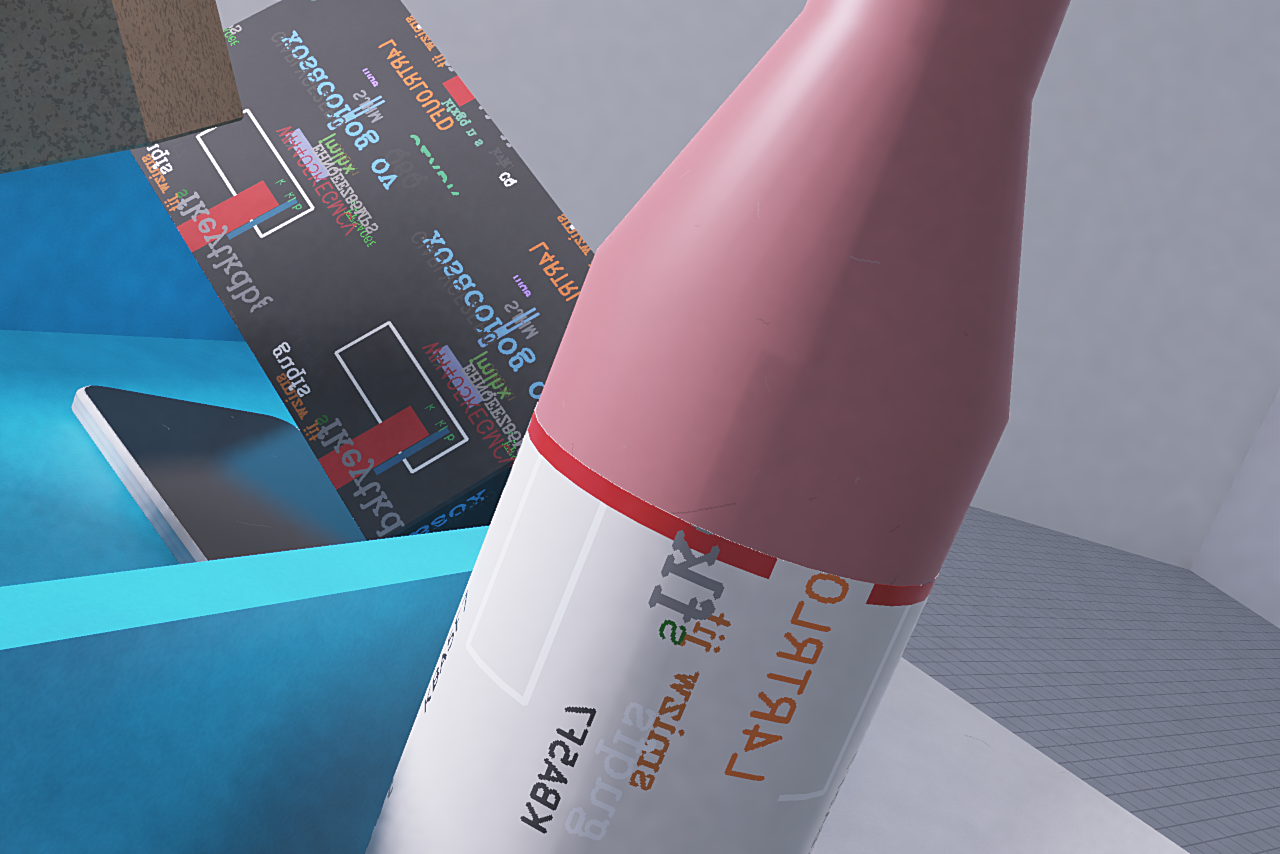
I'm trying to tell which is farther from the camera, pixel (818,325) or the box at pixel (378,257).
box at pixel (378,257)
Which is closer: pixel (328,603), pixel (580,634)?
pixel (580,634)
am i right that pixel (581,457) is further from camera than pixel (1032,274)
nope
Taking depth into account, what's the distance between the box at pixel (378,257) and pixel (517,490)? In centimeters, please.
22.4
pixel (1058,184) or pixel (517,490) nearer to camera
pixel (517,490)
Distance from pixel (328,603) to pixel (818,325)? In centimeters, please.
9.1
